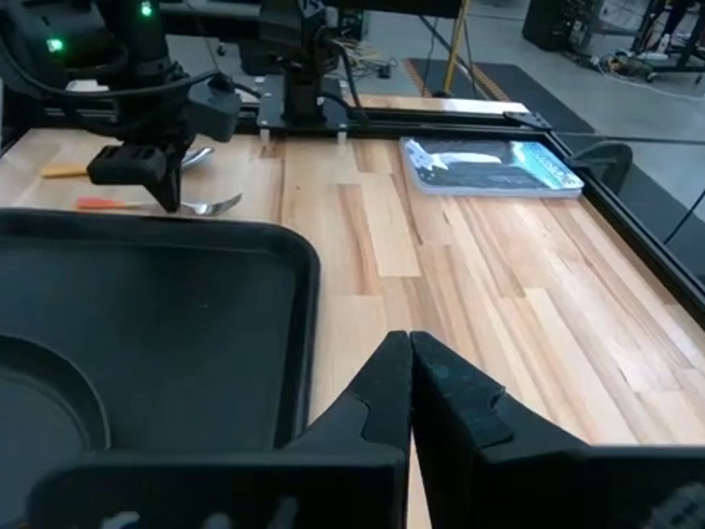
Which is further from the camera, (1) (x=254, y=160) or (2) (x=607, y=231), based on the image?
(1) (x=254, y=160)

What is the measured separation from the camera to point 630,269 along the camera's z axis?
1.609 feet

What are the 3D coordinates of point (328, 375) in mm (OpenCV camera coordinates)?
(-18, 82, 352)

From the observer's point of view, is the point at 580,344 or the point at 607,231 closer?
the point at 580,344

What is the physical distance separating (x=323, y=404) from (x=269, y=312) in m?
0.10

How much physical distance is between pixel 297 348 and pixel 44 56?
27.3cm

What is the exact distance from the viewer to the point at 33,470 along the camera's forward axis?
0.27 metres

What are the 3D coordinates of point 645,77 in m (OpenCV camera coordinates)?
(2.448, -1.562, 3.873)

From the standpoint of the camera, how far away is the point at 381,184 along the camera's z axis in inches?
23.00

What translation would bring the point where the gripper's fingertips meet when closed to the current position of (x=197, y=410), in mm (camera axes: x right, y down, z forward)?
(-118, 79, 213)

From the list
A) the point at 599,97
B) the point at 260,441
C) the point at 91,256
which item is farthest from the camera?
the point at 599,97

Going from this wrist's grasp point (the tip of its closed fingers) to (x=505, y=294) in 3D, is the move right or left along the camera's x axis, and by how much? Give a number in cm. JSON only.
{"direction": "right", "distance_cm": 13.1}

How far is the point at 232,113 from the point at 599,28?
190.19 inches

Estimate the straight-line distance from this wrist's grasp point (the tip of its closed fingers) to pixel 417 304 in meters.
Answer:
0.32

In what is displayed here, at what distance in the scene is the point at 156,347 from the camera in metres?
0.36

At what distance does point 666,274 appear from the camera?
475mm

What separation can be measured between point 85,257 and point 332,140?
0.35 metres

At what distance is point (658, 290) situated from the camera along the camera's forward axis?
46.6 cm

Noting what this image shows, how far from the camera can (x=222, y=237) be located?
0.46 metres

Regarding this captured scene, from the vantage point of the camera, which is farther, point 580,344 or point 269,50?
point 269,50

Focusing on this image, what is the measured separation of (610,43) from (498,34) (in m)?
1.01

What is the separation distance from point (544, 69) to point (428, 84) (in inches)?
48.15

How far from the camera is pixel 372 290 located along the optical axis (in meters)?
0.43

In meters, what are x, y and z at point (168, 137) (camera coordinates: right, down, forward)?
(-0.168, -0.116, 0.440)

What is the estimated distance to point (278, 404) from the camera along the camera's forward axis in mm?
330

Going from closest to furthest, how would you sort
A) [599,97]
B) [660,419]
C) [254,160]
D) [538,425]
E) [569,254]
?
[538,425] < [660,419] < [569,254] < [254,160] < [599,97]

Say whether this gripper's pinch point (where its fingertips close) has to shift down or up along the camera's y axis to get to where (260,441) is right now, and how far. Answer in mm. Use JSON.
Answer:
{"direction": "down", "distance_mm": 95}
